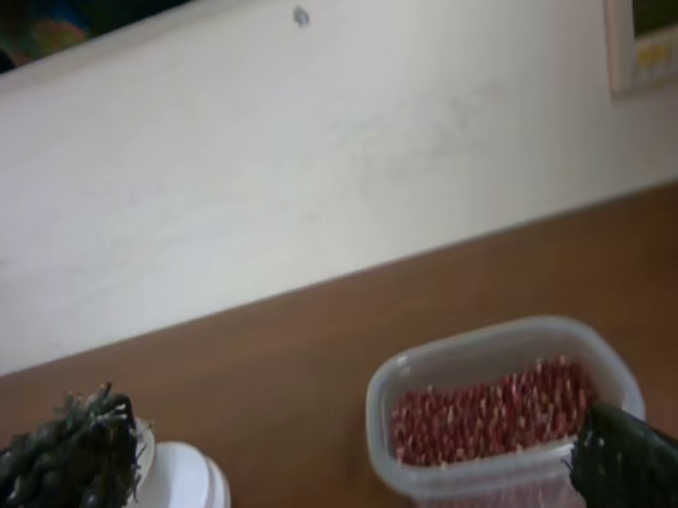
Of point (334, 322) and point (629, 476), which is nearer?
point (629, 476)

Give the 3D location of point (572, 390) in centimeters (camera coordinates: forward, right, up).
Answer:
(29.4, 15.5, -9.0)

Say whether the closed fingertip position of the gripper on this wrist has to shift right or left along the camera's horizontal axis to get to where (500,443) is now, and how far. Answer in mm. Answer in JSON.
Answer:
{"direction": "right", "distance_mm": 98}

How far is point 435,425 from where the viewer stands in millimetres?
305

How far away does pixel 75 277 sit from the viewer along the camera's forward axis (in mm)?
679

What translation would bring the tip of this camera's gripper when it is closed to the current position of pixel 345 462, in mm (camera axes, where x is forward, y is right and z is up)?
(272, 1, -132)

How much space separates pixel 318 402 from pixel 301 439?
0.04 metres

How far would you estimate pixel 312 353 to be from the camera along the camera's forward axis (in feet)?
1.69

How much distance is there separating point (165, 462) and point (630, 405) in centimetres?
33.8

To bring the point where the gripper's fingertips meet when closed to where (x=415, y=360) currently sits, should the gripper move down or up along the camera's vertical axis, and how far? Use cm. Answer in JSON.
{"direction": "down", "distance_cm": 4.4}

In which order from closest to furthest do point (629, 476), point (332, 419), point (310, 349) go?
point (629, 476), point (332, 419), point (310, 349)

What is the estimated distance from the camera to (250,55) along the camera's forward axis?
1.814 ft

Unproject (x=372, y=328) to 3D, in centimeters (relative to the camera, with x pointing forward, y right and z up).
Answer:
(52.2, 3.9, -8.5)

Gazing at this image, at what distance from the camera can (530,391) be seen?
31.1cm

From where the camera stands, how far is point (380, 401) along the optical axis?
1.031ft

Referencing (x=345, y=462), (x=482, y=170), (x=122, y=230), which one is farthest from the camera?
(x=122, y=230)

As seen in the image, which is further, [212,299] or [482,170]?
[212,299]

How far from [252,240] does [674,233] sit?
0.52 meters

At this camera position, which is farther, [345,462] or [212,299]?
[212,299]

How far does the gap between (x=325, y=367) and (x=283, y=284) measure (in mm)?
215

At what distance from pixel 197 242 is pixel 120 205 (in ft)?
0.36

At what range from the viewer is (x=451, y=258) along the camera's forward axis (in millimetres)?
604

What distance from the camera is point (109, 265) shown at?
2.199 feet

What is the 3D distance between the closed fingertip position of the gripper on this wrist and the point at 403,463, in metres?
0.21

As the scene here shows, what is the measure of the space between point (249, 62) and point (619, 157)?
0.49 metres

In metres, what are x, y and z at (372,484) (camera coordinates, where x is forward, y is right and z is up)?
(0.339, 0.025, -0.172)

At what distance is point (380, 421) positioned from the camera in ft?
0.98
